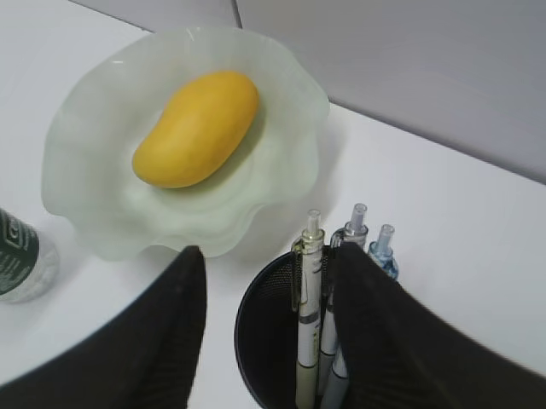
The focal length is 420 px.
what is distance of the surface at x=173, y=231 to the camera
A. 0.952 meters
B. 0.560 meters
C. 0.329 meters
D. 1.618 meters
C. 0.329 meters
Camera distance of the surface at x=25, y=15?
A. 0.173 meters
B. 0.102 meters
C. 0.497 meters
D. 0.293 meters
C. 0.497 meters
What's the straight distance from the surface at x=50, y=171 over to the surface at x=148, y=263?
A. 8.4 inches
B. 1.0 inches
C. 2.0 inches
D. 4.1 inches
D. 4.1 inches
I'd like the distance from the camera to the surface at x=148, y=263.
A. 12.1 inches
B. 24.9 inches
A. 12.1 inches
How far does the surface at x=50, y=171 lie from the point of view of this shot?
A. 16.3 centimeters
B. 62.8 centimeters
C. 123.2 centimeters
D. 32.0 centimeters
D. 32.0 centimeters
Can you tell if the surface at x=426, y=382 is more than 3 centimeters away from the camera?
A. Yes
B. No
A. Yes
